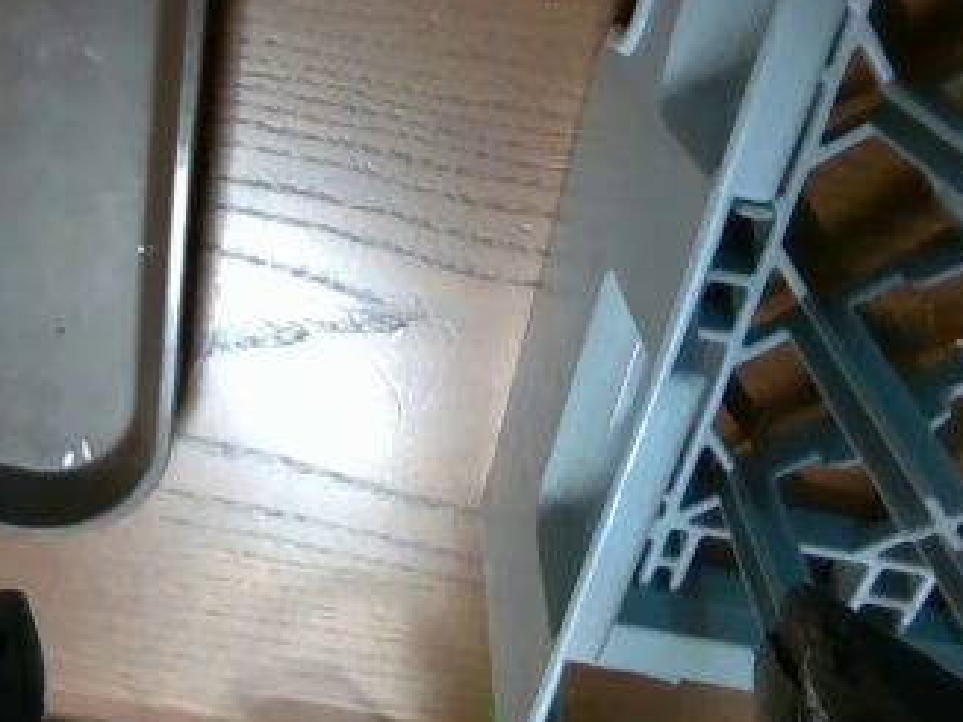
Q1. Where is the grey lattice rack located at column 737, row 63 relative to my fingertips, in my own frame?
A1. 0.050 metres to the right, 0.048 metres up, 0.068 metres forward.

